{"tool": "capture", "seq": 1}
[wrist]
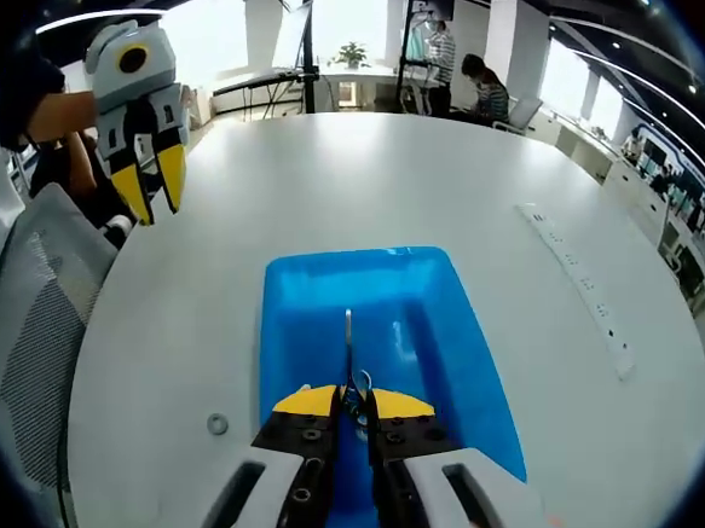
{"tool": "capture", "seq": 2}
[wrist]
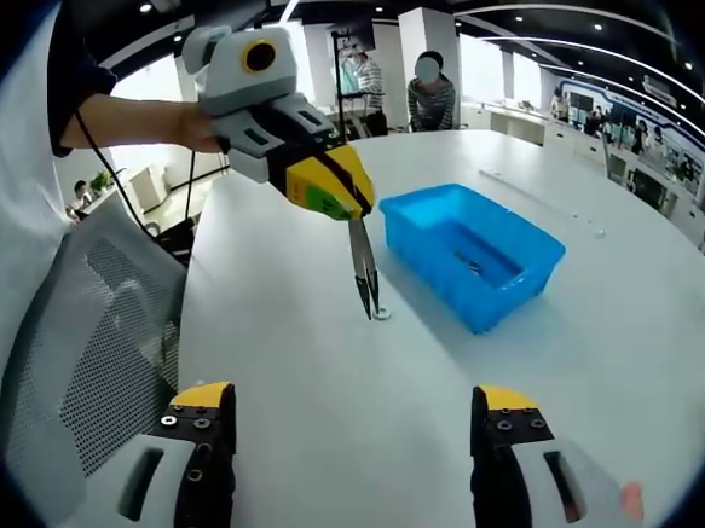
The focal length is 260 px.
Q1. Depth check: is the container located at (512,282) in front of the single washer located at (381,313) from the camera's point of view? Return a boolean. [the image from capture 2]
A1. true

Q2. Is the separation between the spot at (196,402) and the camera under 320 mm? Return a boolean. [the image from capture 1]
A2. true

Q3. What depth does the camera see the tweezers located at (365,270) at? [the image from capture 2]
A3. approximately 172 mm

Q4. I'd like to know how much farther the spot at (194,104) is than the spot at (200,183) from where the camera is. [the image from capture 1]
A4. approximately 2382 mm

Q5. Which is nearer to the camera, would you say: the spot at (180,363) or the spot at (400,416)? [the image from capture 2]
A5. the spot at (400,416)

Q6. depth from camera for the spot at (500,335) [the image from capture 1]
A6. approximately 183 mm

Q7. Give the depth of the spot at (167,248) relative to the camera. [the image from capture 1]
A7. approximately 241 mm

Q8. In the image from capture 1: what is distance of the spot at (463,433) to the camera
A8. approximately 125 mm

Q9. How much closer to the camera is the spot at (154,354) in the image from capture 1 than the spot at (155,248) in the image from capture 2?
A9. 110 mm

